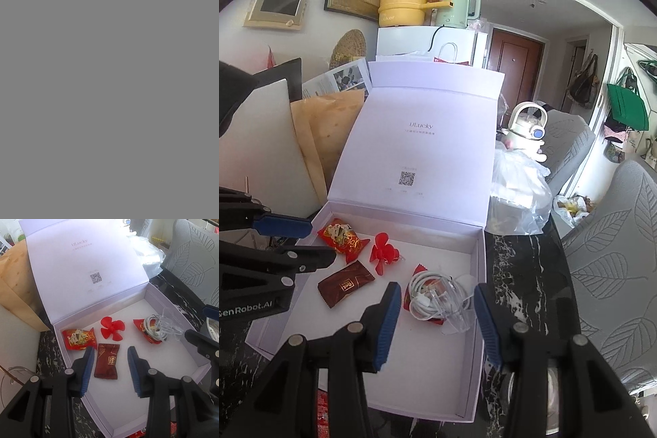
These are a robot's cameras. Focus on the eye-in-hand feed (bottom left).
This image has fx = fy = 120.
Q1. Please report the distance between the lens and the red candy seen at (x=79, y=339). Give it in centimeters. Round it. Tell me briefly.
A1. Roughly 21 centimeters from the viewpoint.

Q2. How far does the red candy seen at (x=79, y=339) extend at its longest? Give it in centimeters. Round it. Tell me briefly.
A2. Best guess, 6 centimeters.

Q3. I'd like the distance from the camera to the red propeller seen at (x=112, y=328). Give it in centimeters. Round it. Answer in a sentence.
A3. Its depth is about 22 centimeters.

